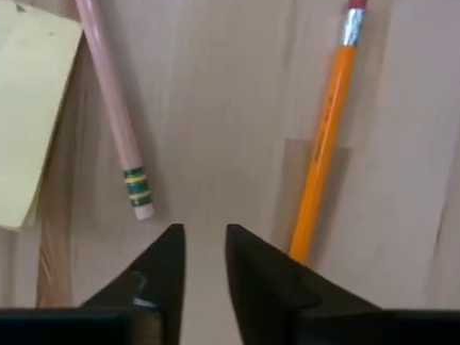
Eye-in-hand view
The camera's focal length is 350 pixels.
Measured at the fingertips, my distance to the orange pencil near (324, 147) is 6.8 centimetres.
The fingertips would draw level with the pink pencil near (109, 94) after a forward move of 3.6 centimetres.
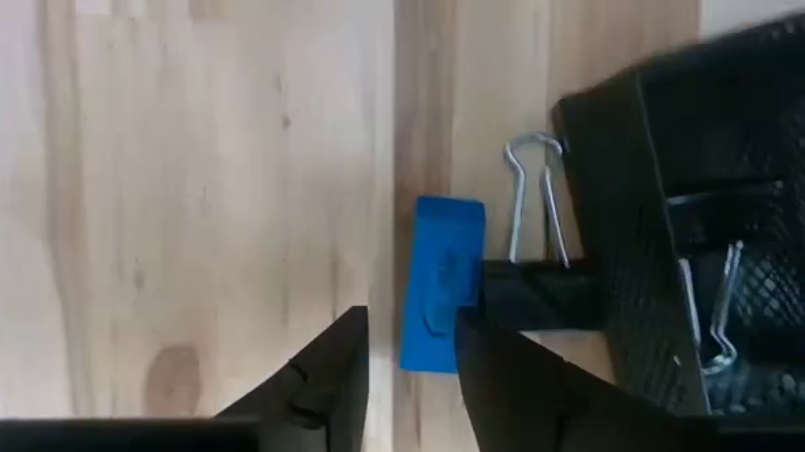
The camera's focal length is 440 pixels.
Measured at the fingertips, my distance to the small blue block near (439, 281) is 1.7 centimetres.
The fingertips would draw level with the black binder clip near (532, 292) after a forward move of 1.2 centimetres.
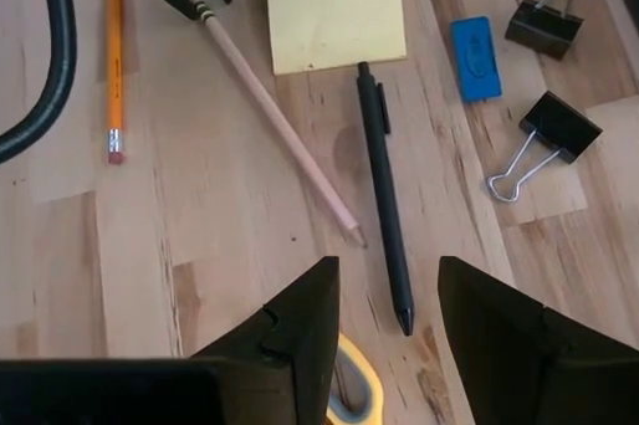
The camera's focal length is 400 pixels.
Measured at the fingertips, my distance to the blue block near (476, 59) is 14.9 centimetres.
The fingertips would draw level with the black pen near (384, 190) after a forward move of 10.0 centimetres.
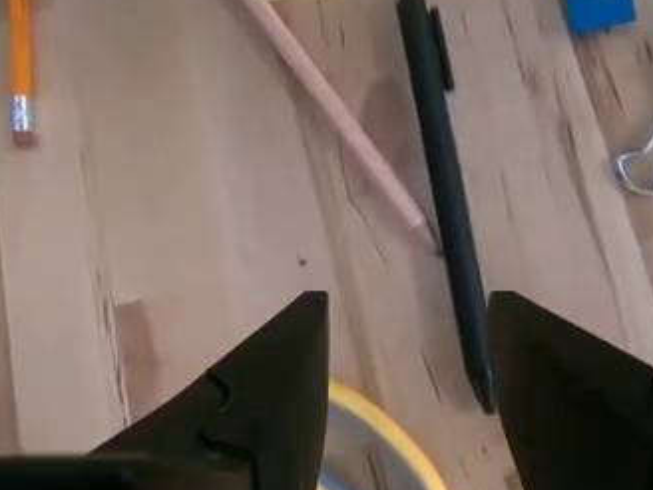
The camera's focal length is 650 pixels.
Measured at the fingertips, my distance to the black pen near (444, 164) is 10.4 centimetres.
